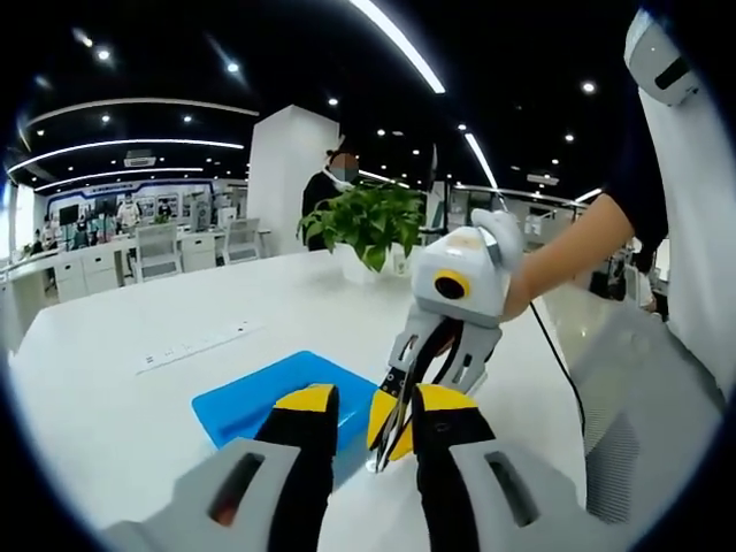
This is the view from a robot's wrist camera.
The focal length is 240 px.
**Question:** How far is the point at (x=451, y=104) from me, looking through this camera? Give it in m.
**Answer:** about 2.809 meters

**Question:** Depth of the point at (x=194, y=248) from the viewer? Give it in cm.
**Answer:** about 196.5 centimeters

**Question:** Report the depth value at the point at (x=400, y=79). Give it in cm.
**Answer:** about 238.7 centimeters

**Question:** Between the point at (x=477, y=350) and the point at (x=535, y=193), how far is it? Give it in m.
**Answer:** about 6.363 meters

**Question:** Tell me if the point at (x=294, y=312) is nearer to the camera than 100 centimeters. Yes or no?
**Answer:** yes

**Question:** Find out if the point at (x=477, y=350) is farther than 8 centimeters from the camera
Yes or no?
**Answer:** yes

